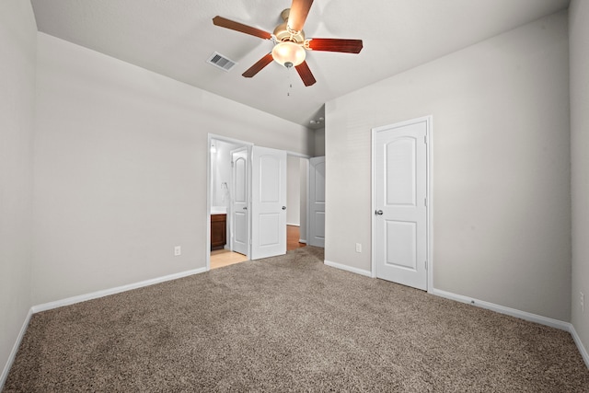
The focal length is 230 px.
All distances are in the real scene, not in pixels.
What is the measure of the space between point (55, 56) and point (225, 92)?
1858 mm

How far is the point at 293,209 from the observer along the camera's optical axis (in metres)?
9.05

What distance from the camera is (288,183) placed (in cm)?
902

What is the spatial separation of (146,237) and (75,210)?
2.54 ft

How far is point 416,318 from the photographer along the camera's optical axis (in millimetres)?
2178

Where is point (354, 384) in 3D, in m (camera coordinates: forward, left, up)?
(1.40, -0.36, -1.12)

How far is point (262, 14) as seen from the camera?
2.06m

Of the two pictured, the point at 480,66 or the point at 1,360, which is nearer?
the point at 1,360

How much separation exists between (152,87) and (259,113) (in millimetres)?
1762

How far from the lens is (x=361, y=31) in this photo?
7.50ft

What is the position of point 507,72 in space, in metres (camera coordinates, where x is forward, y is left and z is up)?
(2.30, -2.09, 1.22)

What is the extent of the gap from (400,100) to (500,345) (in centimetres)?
272

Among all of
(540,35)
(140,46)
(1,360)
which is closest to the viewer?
(1,360)

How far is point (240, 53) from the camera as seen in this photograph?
266 cm

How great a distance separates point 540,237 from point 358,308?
1765 millimetres

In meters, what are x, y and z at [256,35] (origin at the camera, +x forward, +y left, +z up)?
(1.89, 0.31, 1.30)

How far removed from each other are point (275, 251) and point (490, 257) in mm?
3208

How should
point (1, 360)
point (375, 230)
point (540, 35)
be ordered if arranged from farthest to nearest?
point (375, 230) > point (540, 35) > point (1, 360)

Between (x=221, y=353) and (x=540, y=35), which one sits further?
(x=540, y=35)

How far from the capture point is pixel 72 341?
5.90 ft

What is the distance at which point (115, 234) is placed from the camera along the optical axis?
2756 millimetres

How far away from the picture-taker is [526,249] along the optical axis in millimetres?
2178
